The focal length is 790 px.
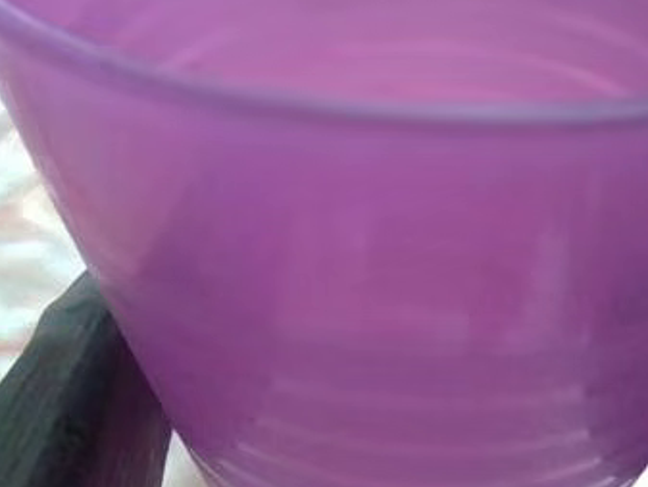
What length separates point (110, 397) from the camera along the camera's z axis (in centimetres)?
6.8

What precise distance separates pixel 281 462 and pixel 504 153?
1.40 inches

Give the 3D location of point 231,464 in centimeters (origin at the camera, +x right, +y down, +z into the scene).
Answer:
(-0.9, 2.1, 7.3)

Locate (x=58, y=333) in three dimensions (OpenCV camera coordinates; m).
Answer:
(-0.024, 0.008, 0.071)

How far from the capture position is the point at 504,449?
5.9 cm

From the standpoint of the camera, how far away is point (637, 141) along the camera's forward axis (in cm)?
4.3

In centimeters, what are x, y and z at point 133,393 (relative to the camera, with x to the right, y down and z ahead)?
(-1.8, 1.4, 7.3)

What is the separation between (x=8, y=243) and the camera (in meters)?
0.282

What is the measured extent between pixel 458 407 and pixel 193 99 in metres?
0.028

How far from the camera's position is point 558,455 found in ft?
0.203

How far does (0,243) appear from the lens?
0.282 metres

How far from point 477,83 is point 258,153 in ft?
0.163

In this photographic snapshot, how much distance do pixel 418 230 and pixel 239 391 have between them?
0.071 feet

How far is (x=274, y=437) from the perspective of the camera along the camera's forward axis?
63 mm

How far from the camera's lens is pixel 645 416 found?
0.210 feet

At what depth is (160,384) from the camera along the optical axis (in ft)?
0.233
